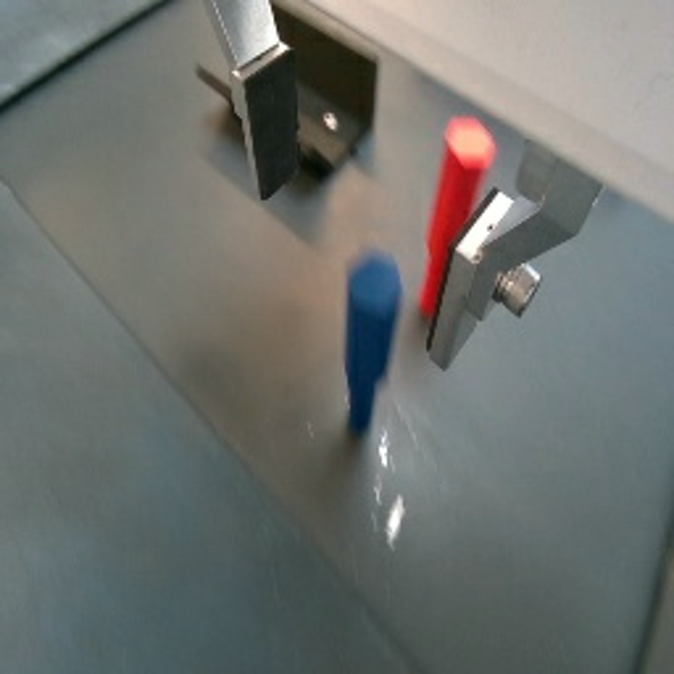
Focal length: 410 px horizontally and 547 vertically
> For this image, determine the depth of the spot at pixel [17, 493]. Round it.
Around 15 cm
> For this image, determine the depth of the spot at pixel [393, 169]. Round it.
Around 33 cm
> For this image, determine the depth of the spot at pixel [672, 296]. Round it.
Around 28 cm
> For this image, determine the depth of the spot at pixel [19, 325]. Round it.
Around 22 cm
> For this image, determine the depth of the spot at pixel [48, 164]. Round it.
Around 34 cm
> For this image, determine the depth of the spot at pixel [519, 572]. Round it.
Around 21 cm
